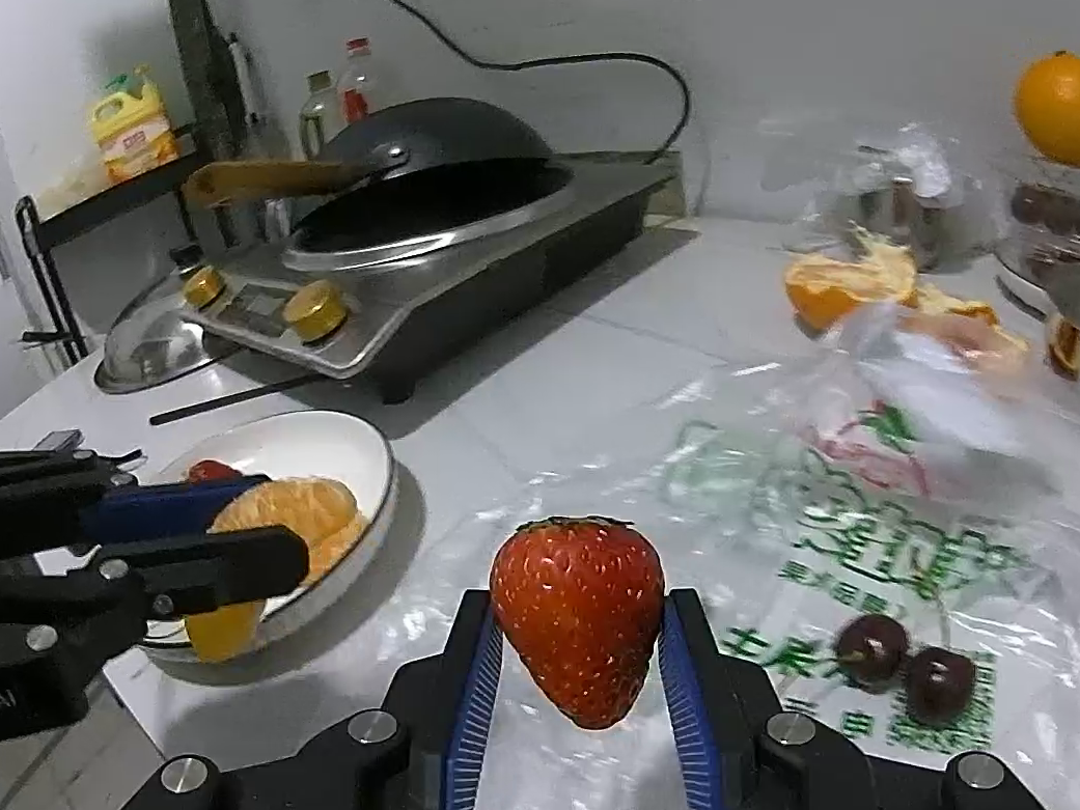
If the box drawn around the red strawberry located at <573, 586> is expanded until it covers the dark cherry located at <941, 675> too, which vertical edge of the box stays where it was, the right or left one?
left
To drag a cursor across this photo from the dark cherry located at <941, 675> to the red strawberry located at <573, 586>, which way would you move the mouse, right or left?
left
